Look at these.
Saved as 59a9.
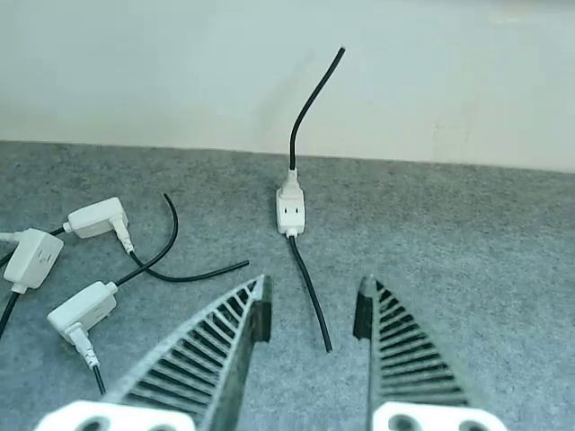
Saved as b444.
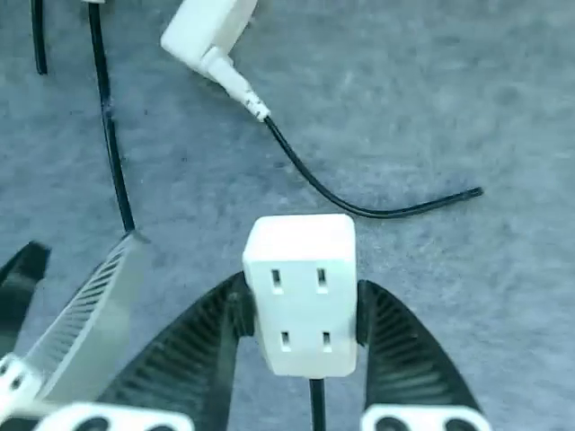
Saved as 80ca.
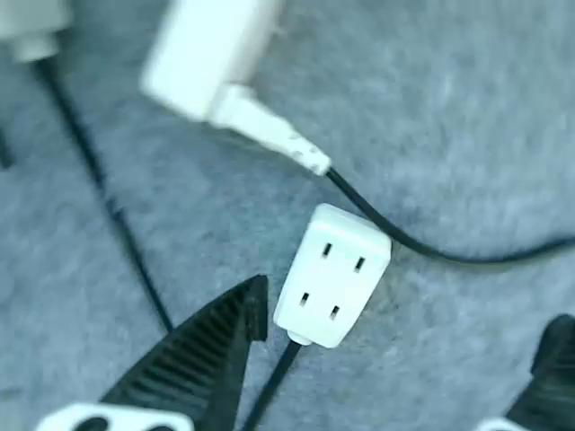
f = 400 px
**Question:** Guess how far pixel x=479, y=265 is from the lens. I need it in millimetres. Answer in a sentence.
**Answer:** Seen from the camera, pixel x=479, y=265 lies at a depth of 155 millimeters.

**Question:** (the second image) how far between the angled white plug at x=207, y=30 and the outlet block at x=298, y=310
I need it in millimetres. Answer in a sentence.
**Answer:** The distance from the angled white plug at x=207, y=30 to the outlet block at x=298, y=310 is 146 millimeters.

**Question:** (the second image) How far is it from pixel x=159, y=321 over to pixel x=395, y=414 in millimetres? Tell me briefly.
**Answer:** Pixel x=159, y=321 and pixel x=395, y=414 are 190 millimeters apart.

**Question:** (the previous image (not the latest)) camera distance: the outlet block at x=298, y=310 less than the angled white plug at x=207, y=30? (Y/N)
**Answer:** Y

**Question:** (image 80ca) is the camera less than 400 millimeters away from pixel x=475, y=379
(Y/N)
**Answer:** Y

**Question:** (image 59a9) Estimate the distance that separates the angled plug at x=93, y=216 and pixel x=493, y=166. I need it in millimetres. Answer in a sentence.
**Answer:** Measured point to point, the angled plug at x=93, y=216 and pixel x=493, y=166 are 513 millimeters apart.

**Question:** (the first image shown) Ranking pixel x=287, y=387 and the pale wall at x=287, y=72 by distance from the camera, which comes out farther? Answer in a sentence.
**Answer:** Comparing the pale wall at x=287, y=72 and pixel x=287, y=387, the more distant object is the pale wall at x=287, y=72.

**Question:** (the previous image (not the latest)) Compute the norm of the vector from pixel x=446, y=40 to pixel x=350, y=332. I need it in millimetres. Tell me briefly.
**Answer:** The distance separating pixel x=446, y=40 and pixel x=350, y=332 is roughly 149 millimeters.

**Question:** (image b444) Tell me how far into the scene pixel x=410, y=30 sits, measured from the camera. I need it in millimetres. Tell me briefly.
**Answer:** The depth of pixel x=410, y=30 is 196 millimeters.

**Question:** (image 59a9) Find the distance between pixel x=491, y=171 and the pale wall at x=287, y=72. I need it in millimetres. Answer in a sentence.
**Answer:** As the crow flies, pixel x=491, y=171 to the pale wall at x=287, y=72 is 318 millimeters.

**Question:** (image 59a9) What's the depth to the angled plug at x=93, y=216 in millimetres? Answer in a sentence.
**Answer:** The angled plug at x=93, y=216 has a depth from the camera of 426 millimeters.

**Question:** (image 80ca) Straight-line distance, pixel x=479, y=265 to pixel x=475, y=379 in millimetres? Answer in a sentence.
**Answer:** Measured in 3D, the distance from pixel x=479, y=265 to pixel x=475, y=379 is 51 millimeters.

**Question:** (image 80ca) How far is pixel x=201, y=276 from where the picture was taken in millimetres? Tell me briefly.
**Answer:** Pixel x=201, y=276 appears at a camera distance of 174 millimeters.

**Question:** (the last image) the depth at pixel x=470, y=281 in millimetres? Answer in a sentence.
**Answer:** From where the picture was taken, pixel x=470, y=281 is about 157 millimeters away.

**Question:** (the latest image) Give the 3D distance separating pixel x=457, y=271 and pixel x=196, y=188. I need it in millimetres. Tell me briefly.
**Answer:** Pixel x=457, y=271 and pixel x=196, y=188 sit about 108 millimeters from each other.

